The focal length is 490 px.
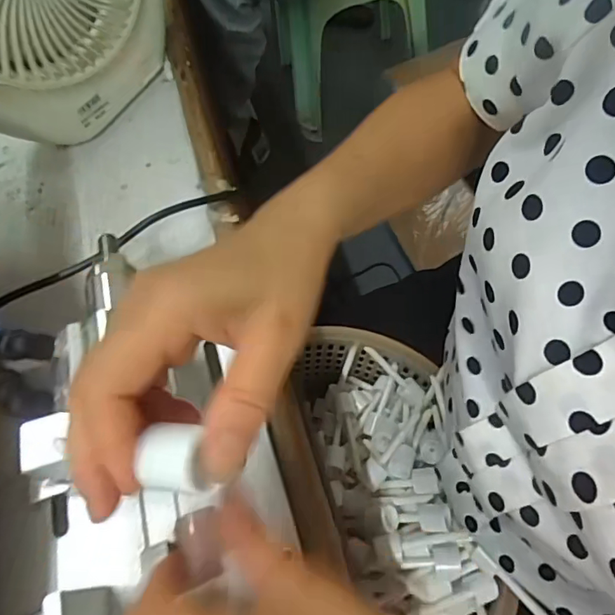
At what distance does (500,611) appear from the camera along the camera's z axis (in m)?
0.416

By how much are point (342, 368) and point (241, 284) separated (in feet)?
1.175

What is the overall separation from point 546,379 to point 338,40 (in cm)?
128.5

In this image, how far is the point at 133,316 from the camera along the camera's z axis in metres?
0.163

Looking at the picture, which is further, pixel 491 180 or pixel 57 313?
pixel 57 313

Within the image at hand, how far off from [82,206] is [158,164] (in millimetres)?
67

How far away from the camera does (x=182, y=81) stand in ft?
1.356

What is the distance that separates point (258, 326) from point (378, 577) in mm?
334

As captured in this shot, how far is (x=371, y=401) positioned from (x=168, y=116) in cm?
33.7

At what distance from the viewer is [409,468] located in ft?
1.465

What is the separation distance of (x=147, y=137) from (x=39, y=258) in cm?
12.6

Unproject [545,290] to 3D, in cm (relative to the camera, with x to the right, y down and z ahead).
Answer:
(10.4, -0.9, 20.8)

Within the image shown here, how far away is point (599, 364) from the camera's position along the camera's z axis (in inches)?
7.73

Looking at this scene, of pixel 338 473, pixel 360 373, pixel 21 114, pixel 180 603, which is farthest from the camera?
pixel 360 373

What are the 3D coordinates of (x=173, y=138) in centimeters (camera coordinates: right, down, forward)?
(-11.2, -14.4, 39.8)

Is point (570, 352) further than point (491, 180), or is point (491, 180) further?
point (491, 180)

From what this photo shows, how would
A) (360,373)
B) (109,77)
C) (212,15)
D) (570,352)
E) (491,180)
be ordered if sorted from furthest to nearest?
(212,15), (360,373), (109,77), (491,180), (570,352)

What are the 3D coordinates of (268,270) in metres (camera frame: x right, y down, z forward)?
(-0.014, -0.015, 0.178)

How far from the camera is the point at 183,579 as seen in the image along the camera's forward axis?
18.8 cm

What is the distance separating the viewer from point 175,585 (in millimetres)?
187

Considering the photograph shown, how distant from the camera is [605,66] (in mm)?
186

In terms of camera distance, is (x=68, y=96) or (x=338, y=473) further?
(x=338, y=473)

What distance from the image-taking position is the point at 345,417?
49.1 centimetres
